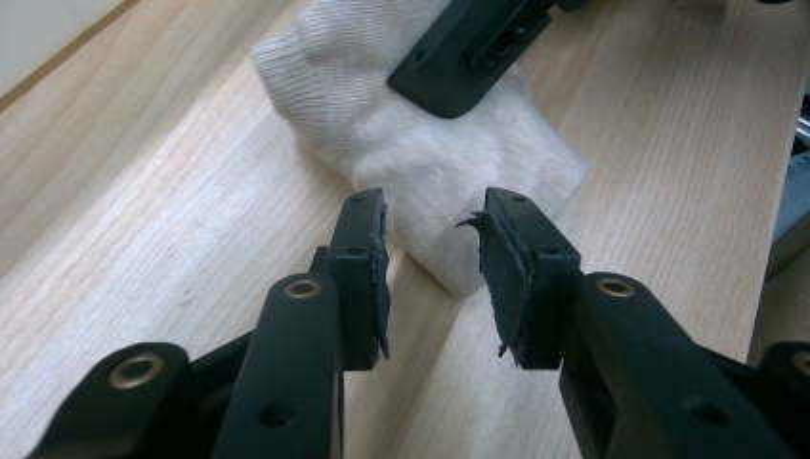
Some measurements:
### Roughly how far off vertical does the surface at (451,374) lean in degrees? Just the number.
90

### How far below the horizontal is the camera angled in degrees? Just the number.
70

